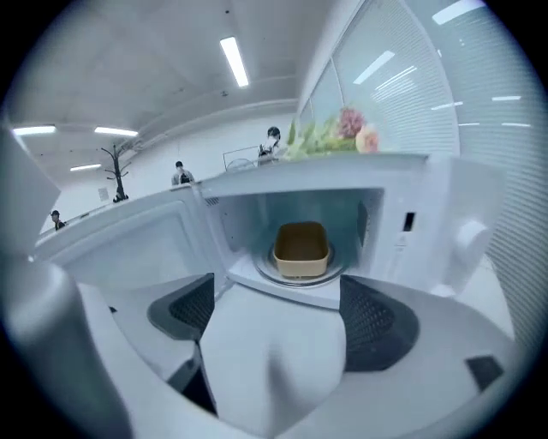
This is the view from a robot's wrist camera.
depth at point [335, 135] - 20 cm
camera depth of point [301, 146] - 21 cm
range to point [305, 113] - 215 cm
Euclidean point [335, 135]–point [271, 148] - 145 cm
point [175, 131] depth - 266 cm
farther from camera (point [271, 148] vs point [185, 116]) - point [185, 116]
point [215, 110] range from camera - 238 cm
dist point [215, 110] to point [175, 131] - 140 cm
